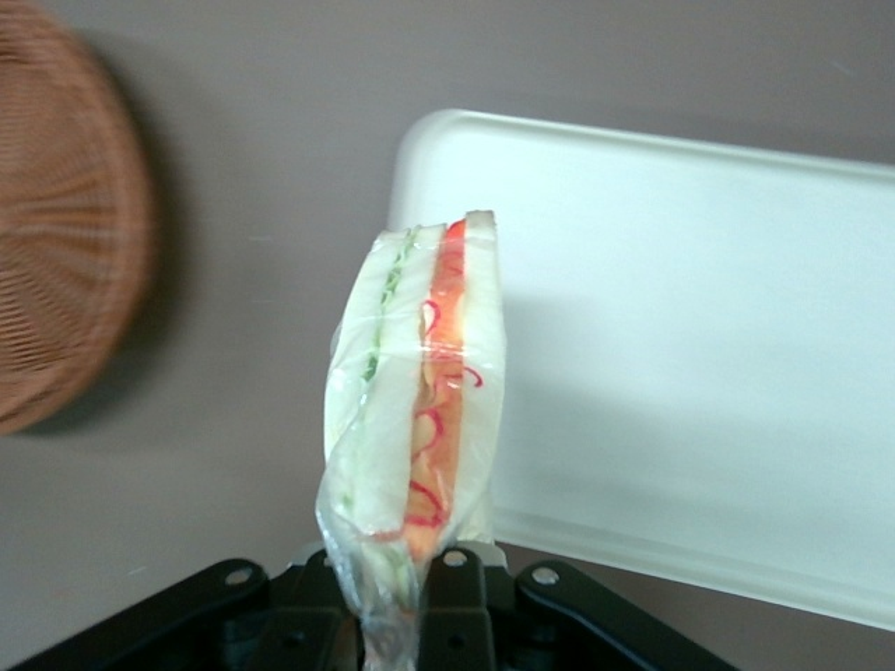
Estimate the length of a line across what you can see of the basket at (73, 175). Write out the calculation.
True size ≈ 21.4 cm
Opposite edges: (74, 39), (74, 394)
Size in pixels = 394 − 39 = 355 px
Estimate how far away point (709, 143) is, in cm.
31.9
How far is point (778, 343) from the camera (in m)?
0.323
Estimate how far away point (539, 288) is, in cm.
34.2
